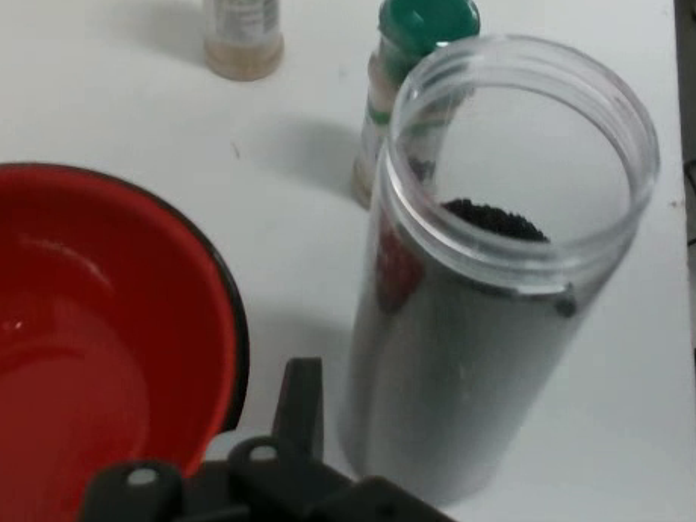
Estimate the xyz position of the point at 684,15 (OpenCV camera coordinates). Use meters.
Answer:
(0.470, -0.342, 1.280)

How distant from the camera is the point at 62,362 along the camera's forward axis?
35.4 centimetres

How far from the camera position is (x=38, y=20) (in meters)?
0.456

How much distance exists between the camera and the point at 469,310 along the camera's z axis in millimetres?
214

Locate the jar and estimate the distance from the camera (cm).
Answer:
(497, 327), 21.7 cm

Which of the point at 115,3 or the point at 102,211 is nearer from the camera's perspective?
the point at 102,211

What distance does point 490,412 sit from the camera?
26.6 cm

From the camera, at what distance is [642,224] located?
1.364 ft

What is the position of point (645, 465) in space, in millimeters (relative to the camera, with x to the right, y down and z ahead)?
(116, 80, 354)

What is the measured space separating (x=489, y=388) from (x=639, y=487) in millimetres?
134

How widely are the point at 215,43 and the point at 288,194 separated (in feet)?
0.266

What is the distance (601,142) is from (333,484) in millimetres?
125

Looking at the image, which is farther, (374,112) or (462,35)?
(374,112)

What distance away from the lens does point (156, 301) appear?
341 mm

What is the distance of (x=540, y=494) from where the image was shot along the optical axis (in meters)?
0.346

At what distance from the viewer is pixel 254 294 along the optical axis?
1.258 ft

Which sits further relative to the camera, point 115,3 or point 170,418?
point 115,3

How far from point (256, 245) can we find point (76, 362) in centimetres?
8.9
